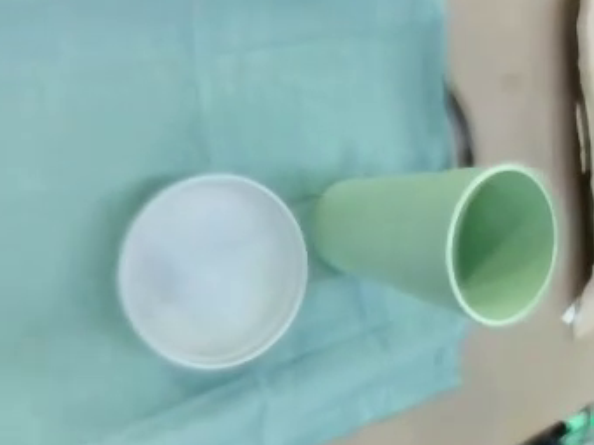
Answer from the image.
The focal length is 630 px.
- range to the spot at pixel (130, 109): 39.4 cm.
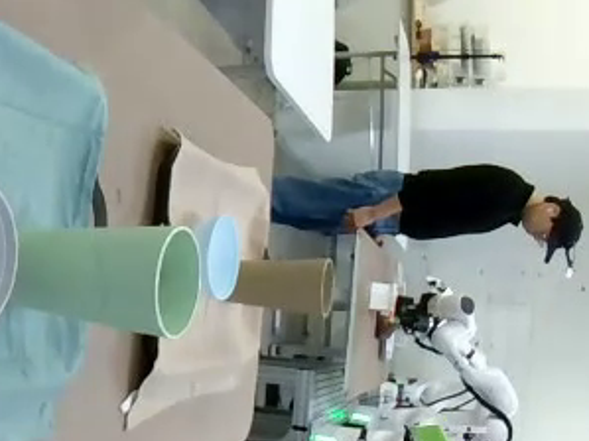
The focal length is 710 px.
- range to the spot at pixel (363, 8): 490.5 cm.
